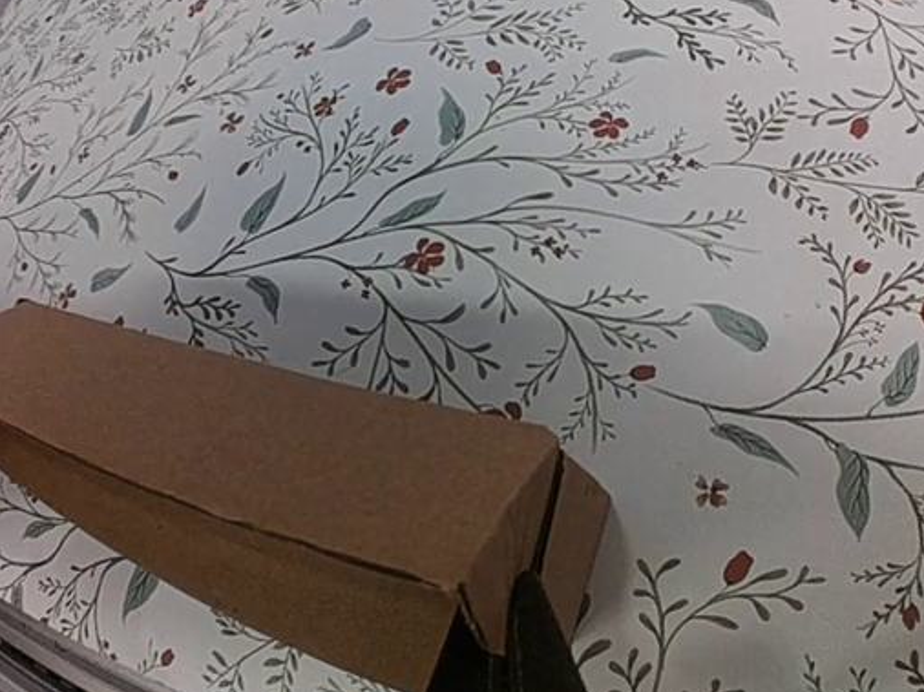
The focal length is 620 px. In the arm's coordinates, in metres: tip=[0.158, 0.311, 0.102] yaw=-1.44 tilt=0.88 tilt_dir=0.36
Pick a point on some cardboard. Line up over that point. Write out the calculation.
Cardboard: pixel (234, 448)
Spot straight below the gripper: (502, 597)
Error right in the image ≈ -0.044 m
Error up in the image ≈ 0.025 m
Image right, in the arm's axes = (cos(yaw), sin(yaw)) = (cos(-1.44), sin(-1.44)) = (0.130, -0.991)
Image up, in the arm's axes = (-sin(yaw), cos(yaw)) = (0.991, 0.130)
Move = error right × image right + error up × image up = -0.044 × (0.130, -0.991) + 0.025 × (0.991, 0.130) = (0.019, 0.047) m
New position = tip + move = (0.158, 0.311) + (0.019, 0.047) = (0.177, 0.358) m
Distance to move = √(0.019² + 0.047²) = 0.051 m
Lined up already (within 0.02 m)? 0.051 ≥ 0.02, so no
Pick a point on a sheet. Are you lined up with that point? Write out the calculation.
Sheet: pixel (665, 152)
Spot straight below the gripper: (502, 597)
Error right in the image ≈ 0.041 m
Error up in the image ≈ 0.146 m
Image right, in the arm's axes = (cos(yaw), sin(yaw)) = (cos(-1.44), sin(-1.44)) = (0.130, -0.991)
Image up, in the arm's axes = (-sin(yaw), cos(yaw)) = (0.991, 0.130)
Move = error right × image right + error up × image up = 0.041 × (0.130, -0.991) + 0.146 × (0.991, 0.130) = (0.150, -0.022) m
New position = tip + move = (0.158, 0.311) + (0.150, -0.022) = (0.308, 0.289) m
Distance to move = √(0.150² + (-0.022)²) = 0.152 m
Lined up (within 0.02 m)? 0.152 ≥ 0.02, so no
